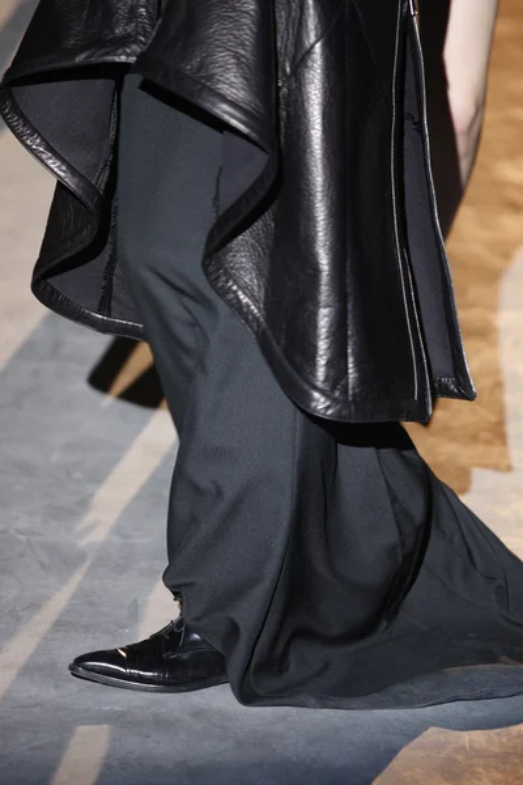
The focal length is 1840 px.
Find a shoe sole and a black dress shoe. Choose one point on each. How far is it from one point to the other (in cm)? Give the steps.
Shoe sole: pixel (145, 687), depth ~ 229.4 cm
Black dress shoe: pixel (157, 662), depth ~ 230.9 cm
Gap across the image ~ 3.2 cm
Depth gap = 230.9 - 229.4 = 1.5 cm
Total distance = sqrt(gap across the image**2 + depth gap**2) = sqrt(3.2**2 + 1.5**2) = 3.5 cm
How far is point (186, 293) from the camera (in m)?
2.136
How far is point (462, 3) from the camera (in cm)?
219.3
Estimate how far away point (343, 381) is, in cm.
200.0
